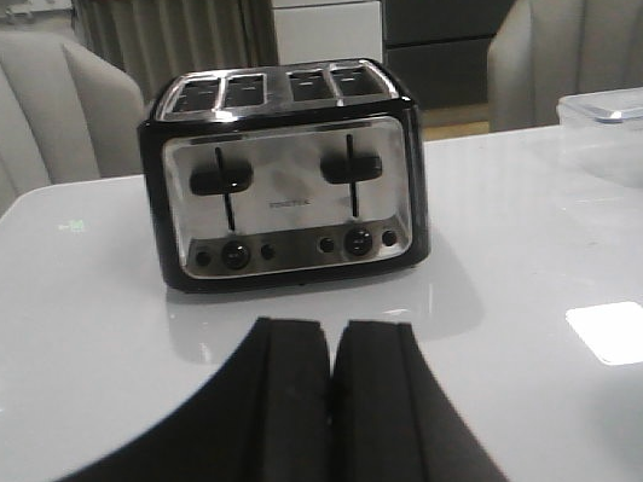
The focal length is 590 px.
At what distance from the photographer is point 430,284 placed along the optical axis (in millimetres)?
568

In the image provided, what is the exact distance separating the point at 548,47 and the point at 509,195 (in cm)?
116.8

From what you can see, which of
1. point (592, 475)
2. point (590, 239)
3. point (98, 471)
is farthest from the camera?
point (590, 239)

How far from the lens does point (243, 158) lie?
51.5cm

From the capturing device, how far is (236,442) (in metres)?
0.08

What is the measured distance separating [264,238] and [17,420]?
24.0 centimetres

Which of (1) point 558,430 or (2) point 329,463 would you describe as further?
(1) point 558,430

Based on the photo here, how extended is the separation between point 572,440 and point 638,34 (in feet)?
5.09

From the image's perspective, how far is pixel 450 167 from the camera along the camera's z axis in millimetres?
846

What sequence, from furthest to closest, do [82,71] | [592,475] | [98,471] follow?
[82,71] > [592,475] > [98,471]

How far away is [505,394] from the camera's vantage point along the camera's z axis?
0.43 meters

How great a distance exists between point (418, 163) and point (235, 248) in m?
0.18

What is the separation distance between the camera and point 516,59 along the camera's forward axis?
1690 millimetres

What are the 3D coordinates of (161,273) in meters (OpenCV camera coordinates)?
(-0.170, 0.034, 0.635)

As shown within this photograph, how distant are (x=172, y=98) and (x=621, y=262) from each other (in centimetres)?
47.6

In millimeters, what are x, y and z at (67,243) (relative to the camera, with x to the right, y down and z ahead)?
(-304, 3, 722)

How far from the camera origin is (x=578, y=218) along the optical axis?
0.67 m

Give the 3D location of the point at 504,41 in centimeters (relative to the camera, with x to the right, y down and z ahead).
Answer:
(52.1, -56.7, 167.2)

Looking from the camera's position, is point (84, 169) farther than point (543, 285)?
Yes

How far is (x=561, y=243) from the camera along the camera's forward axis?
61.9 centimetres

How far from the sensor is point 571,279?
55.6 cm

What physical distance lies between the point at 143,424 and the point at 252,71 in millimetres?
420

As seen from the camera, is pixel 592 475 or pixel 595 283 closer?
pixel 592 475
